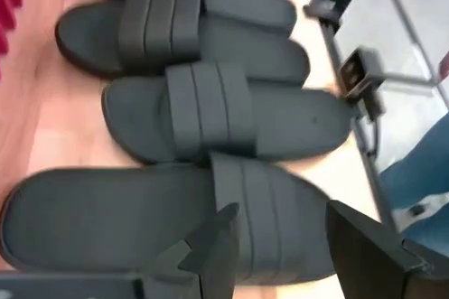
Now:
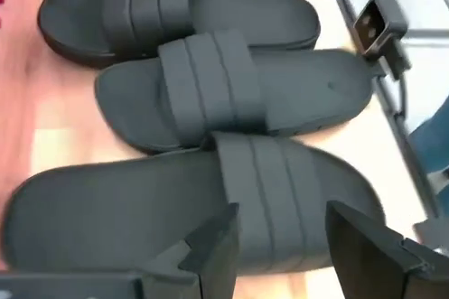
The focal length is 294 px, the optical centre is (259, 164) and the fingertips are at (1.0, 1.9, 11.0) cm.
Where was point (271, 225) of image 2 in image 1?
[252, 238]
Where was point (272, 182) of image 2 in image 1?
[257, 201]
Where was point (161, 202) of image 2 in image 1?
[154, 210]
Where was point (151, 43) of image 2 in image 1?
[159, 63]
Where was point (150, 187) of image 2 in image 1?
[145, 195]
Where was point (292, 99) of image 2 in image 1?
[280, 129]
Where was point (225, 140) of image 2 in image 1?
[219, 159]
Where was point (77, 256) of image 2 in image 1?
[69, 253]
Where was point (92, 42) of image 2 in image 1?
[104, 56]
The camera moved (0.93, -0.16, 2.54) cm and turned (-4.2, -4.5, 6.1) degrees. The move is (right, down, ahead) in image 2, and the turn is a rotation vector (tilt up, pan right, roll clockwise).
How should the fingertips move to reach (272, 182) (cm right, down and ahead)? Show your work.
Same point in image 1: (257, 201)
Lens distortion: small
With the camera's turn undone = (257, 201) rotated by (4.2, 4.5, -6.1) degrees = (283, 178)
Parallax in x = 283 - 272 = 11 px
Pixels from centre = 283 - 259 = 24 px
Depth = (focal length · move right - pixels from centre · move ahead) / parallax = (294 · 0.93 - 24 · 2.54) / 11 = (273.42 - 60.96) / 11 = 212.46 / 11 = 19.3 cm
Right of the camera = (x - centre x) · depth / focal length = (272 - 259) · 19.3 / 294 = 0.9 cm
Down from the camera = (y - centre y) · depth / focal length = (182 - 164) · 19.3 / 294 = 1.2 cm
From the fingertips = (right, down, depth) - fingertips = (0.9, 1.2, 19.3) - (1.0, 1.9, 11.0) = (-0.1, -0.7, 8.3) cm
Between the fingers? no
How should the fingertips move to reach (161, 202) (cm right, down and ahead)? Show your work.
Same point in image 1: (154, 210)
Lens distortion: small
With the camera's turn undone = (154, 210) rotated by (4.2, 4.5, -6.1) degrees = (184, 197)
Parallax in x = 184 - 161 = 23 px
Pixels from centre = 184 - 259 = -75 px
Depth = (focal length · move right - pixels from centre · move ahead) / parallax = (294 · 0.93 - (-75) · 2.54) / 23 = (273.42 - (-190.5)) / 23 = 463.92 / 23 = 20.2 cm
Right of the camera = (x - centre x) · depth / focal length = (161 - 259) · 20.2 / 294 = -6.7 cm
Down from the camera = (y - centre y) · depth / focal length = (202 - 164) · 20.2 / 294 = 2.6 cm
From the fingertips = (right, down, depth) - fingertips = (-6.7, 2.6, 20.2) - (1.0, 1.9, 11.0) = (-7.7, 0.7, 9.2) cm
Between the fingers? no
